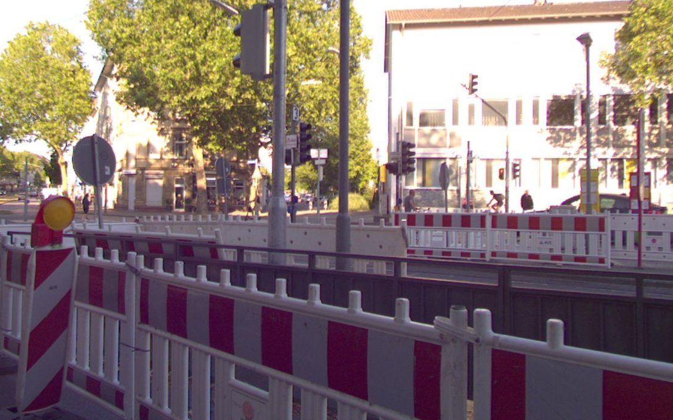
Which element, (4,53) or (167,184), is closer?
(167,184)

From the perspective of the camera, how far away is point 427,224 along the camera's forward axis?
13.1 meters

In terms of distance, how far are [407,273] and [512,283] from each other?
567 centimetres

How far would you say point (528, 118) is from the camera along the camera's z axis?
3838 cm

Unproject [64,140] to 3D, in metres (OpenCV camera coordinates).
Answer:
(-30.10, -7.48, 63.46)

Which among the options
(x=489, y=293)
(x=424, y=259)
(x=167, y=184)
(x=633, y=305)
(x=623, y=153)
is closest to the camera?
(x=424, y=259)

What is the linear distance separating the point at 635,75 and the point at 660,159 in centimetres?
920

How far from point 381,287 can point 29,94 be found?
176ft

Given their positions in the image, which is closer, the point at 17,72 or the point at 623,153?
the point at 623,153

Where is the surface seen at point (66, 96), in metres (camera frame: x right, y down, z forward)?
(-25.61, -10.46, 54.33)

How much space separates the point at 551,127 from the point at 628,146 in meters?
4.41

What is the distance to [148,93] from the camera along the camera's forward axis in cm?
3443

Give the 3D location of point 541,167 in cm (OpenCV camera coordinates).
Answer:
(1232, -253, 3856)

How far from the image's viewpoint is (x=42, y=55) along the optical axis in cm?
5726

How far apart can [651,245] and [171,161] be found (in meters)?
44.6

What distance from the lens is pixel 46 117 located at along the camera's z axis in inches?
2136

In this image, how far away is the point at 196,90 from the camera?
112 ft

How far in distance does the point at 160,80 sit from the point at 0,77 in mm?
33960

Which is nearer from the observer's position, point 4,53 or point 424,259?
point 424,259

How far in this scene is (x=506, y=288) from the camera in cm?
1052

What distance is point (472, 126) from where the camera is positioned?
40.9 metres

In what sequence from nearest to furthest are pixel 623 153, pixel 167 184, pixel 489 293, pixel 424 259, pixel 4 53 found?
pixel 424 259
pixel 489 293
pixel 623 153
pixel 167 184
pixel 4 53

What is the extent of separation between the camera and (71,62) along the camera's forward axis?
60387 mm
